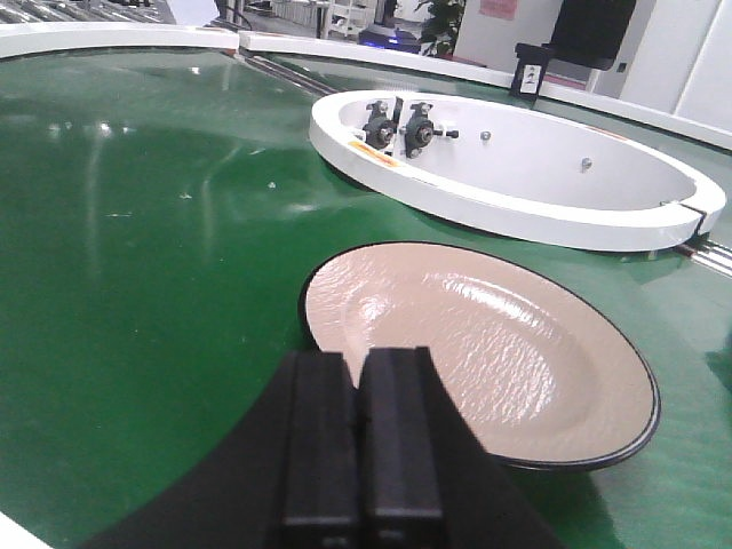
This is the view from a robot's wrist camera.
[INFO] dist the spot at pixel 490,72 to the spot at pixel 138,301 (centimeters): 144.9
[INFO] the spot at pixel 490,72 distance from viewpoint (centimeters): 161.8
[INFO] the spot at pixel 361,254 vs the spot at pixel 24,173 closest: spot at pixel 361,254
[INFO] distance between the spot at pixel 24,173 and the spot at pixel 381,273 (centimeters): 36.7
